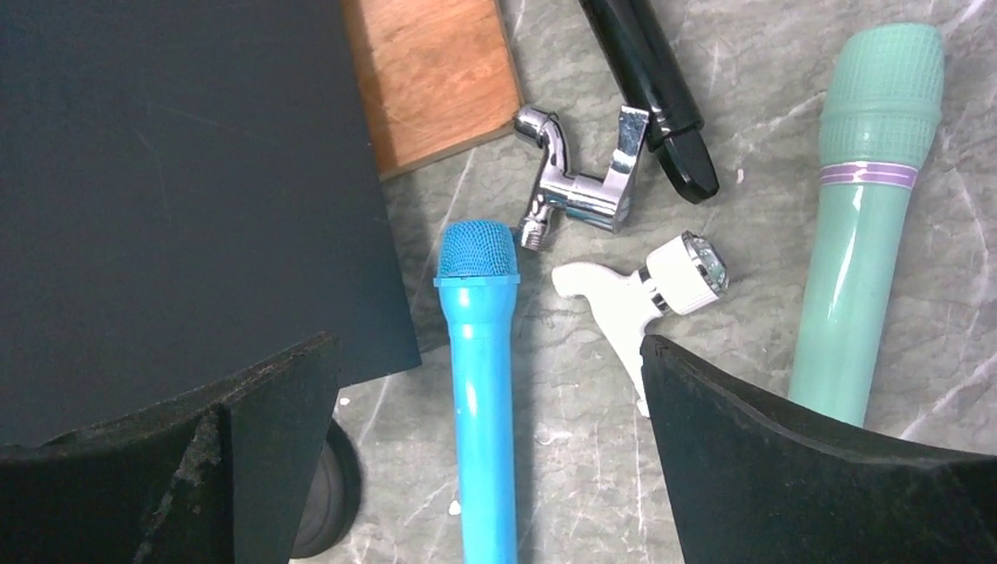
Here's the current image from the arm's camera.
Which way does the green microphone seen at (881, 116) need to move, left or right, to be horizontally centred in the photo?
Left
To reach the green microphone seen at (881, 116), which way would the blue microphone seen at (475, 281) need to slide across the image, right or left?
Right
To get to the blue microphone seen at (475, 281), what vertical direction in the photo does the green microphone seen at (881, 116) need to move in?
Down
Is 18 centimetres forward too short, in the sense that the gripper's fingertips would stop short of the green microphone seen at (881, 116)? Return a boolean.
False
